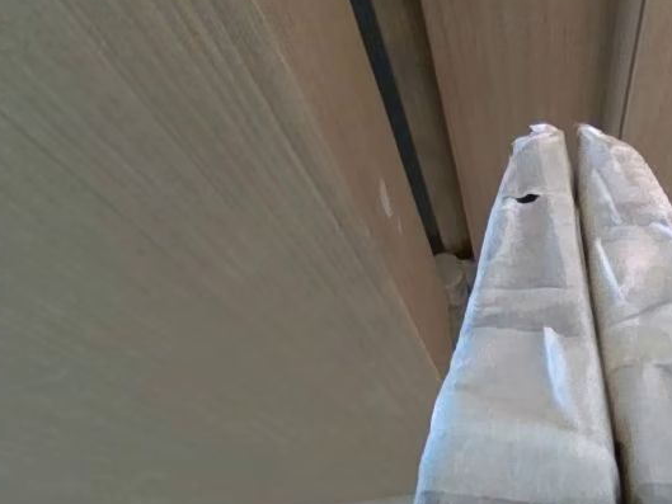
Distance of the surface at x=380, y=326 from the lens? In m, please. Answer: 0.302
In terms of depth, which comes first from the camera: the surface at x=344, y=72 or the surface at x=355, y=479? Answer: surface at x=344, y=72
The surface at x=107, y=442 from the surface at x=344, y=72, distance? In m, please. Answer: 0.294
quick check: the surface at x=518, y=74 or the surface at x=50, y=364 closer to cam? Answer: surface at x=518, y=74
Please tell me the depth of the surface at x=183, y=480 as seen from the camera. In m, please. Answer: 0.569
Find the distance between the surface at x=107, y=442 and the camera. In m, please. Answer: 0.440
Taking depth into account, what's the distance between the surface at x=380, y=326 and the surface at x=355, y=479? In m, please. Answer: 0.365
